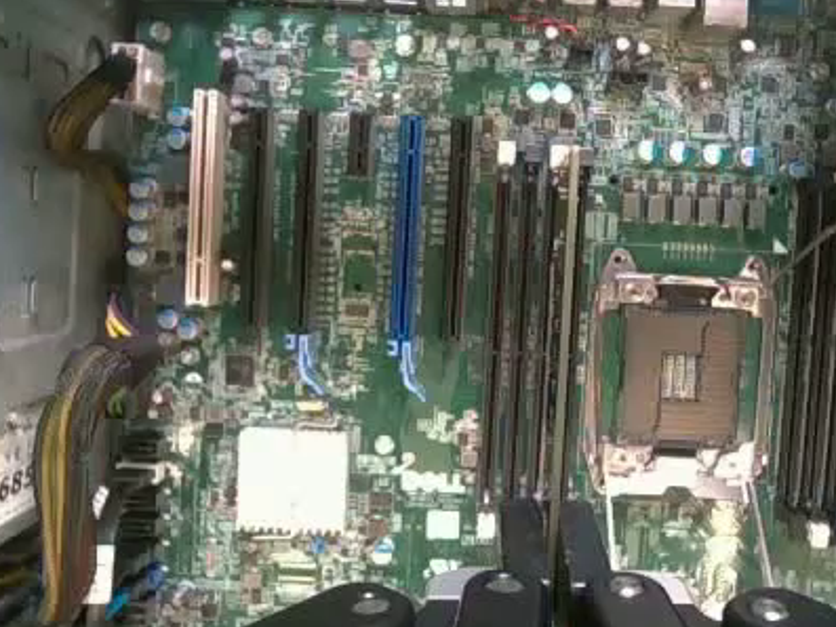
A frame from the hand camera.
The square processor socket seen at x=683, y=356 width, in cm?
4.8
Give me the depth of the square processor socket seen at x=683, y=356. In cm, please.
34.2
